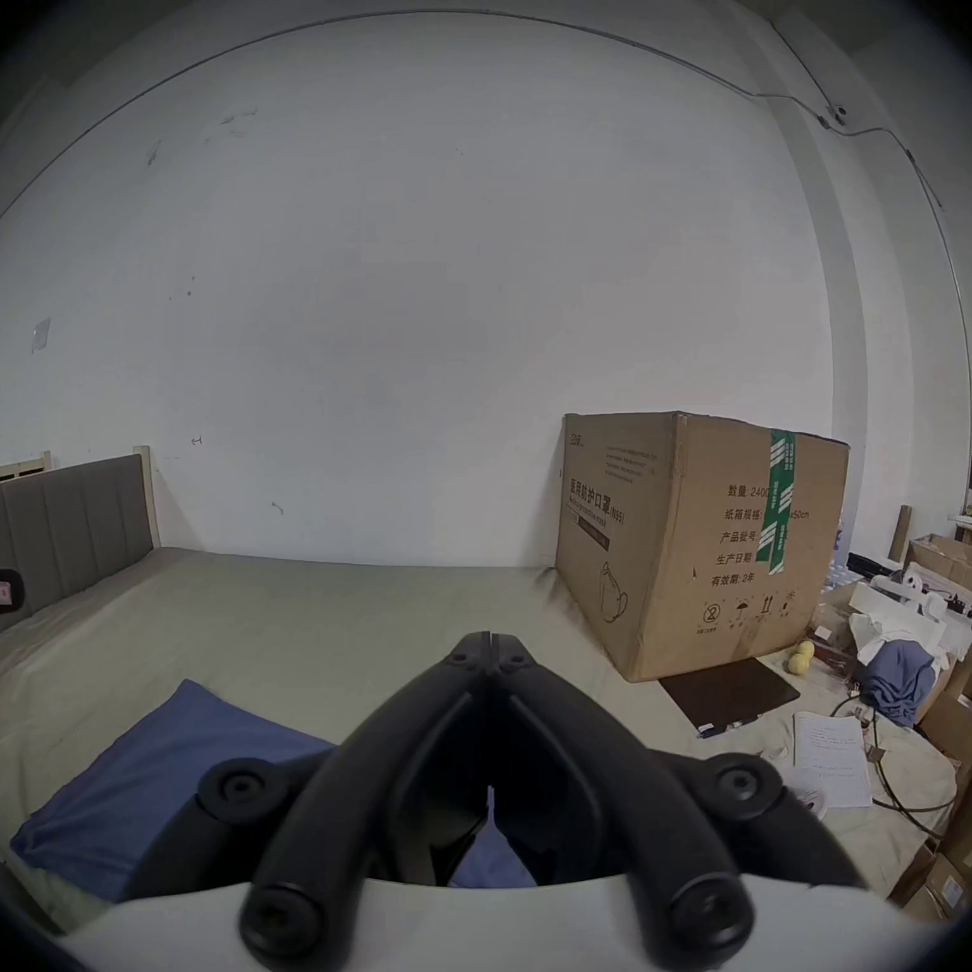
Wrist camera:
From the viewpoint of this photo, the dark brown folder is 0.495 m away.
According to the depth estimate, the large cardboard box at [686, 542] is 0.534 m from the camera.
